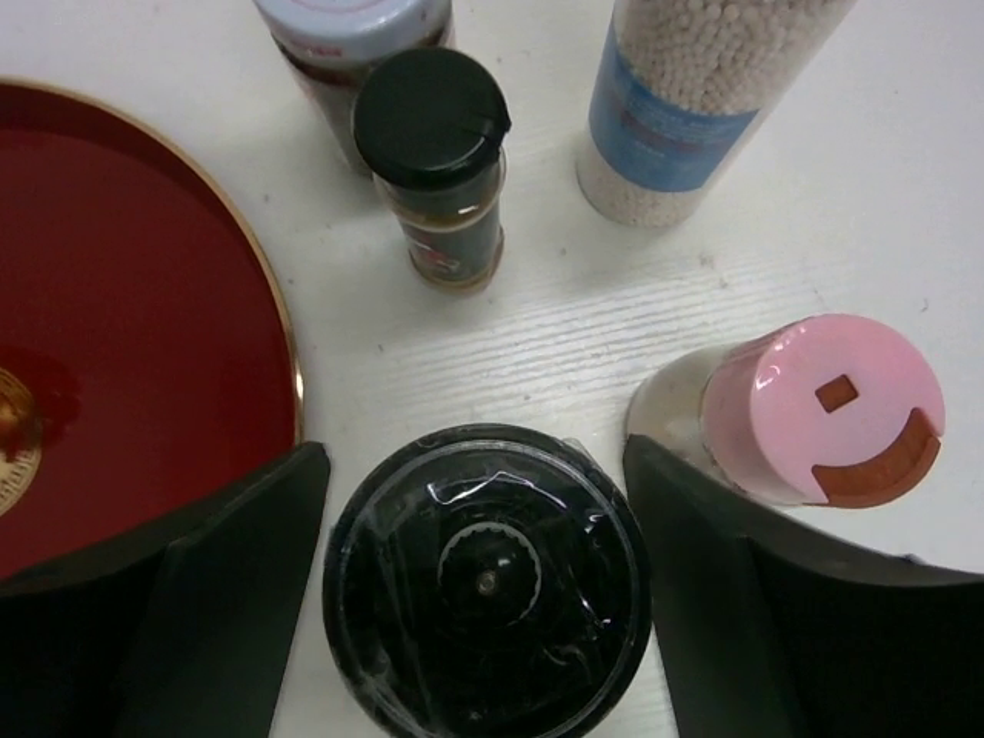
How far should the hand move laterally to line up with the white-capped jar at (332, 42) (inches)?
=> Left: 1.6 inches
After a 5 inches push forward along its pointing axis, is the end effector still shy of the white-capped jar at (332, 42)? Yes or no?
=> No
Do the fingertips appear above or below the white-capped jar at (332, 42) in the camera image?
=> Below
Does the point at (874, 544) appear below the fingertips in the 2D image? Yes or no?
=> Yes
